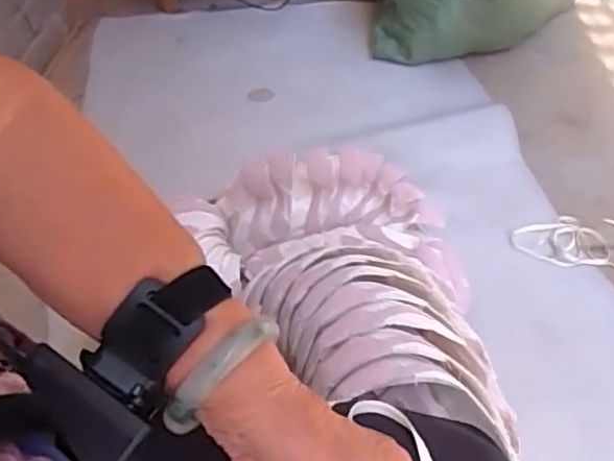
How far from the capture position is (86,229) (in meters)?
0.31

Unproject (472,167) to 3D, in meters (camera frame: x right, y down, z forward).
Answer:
(0.296, -0.113, 1.075)

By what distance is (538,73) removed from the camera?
49.84 inches

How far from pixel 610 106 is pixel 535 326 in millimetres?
598

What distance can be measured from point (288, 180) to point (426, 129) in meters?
0.39

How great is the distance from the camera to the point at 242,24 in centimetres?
145.4

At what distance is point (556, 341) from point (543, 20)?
2.751 feet

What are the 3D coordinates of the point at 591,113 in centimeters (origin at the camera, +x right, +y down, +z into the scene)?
(57.6, -23.8, 118.3)

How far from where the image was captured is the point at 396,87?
4.123 ft

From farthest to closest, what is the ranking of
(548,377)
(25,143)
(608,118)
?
(608,118) → (548,377) → (25,143)

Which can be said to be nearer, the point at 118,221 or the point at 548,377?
the point at 118,221

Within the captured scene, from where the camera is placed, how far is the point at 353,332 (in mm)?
572

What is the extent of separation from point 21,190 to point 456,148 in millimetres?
890

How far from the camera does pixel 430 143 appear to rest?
110.0cm

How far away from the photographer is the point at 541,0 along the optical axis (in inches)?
48.80

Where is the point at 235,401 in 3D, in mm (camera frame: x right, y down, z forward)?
(-29, 76, 302)

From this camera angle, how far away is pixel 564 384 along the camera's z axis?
80.2 cm

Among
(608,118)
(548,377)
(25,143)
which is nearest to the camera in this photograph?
(25,143)

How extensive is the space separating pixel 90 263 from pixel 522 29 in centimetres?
116.1

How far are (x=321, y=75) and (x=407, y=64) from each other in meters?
0.19

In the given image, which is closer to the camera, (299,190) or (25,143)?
(25,143)

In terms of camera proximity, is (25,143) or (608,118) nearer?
(25,143)

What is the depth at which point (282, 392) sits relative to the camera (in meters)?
0.30
